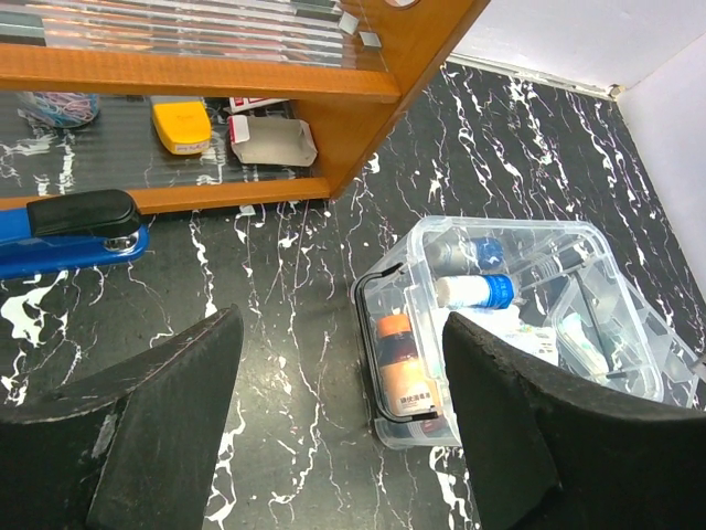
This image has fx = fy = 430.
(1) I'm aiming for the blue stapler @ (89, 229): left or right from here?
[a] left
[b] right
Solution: a
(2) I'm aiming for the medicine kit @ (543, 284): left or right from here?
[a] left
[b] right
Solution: b
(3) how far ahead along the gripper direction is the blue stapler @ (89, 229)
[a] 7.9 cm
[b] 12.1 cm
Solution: b
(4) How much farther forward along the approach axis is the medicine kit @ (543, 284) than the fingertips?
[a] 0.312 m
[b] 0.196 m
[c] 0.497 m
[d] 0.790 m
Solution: b
